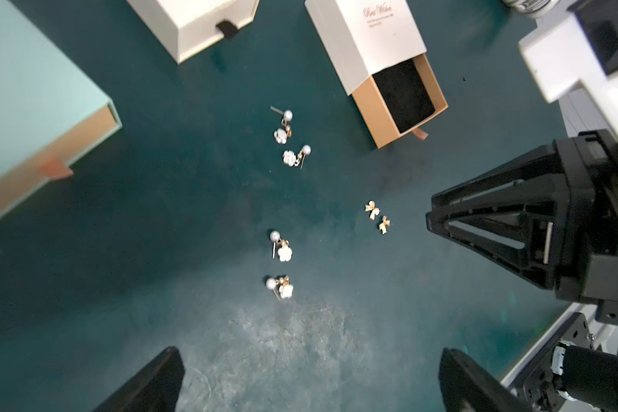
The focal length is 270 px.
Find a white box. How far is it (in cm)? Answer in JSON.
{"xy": [362, 18], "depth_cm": 23.7}
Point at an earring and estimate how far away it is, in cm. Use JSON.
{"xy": [370, 207], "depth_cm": 26.0}
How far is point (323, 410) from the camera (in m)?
0.214
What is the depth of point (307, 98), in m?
0.243
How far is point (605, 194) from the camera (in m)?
0.134
